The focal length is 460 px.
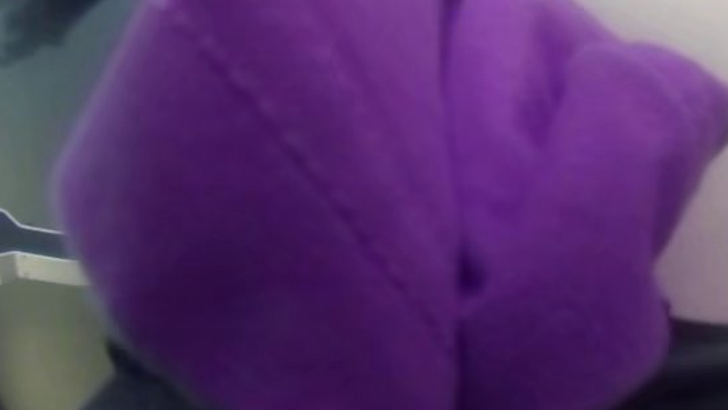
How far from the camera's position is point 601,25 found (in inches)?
5.87

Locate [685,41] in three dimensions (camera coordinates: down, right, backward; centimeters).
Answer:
(-5.5, 10.9, -12.0)

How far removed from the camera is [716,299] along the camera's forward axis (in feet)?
0.366

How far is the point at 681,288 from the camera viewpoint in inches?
4.87

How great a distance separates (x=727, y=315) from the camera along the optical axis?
0.108 meters

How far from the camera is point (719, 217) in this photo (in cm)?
11.2

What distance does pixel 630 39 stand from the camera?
0.458 feet

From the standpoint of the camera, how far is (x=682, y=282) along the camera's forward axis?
123mm

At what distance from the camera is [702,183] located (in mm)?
117

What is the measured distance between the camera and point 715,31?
10.9 centimetres
